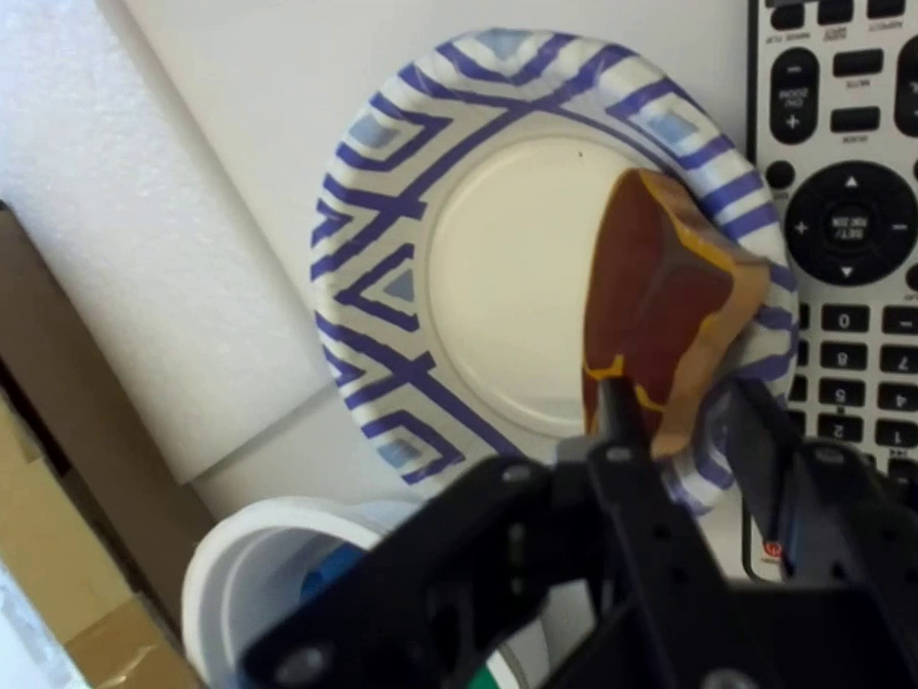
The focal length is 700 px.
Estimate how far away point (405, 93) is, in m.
0.196
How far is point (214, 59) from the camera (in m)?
0.262
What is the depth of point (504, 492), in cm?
11.3
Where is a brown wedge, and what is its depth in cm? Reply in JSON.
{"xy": [650, 297], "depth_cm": 16.0}
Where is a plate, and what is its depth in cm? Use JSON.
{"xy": [507, 278], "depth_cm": 23.2}
